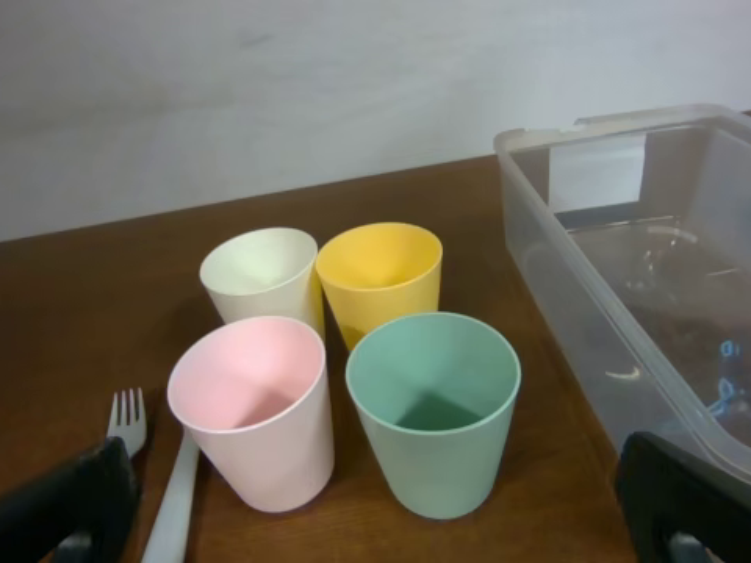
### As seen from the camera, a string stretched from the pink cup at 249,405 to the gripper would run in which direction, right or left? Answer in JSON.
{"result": "right"}

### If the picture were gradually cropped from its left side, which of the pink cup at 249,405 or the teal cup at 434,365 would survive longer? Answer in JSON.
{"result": "the teal cup"}

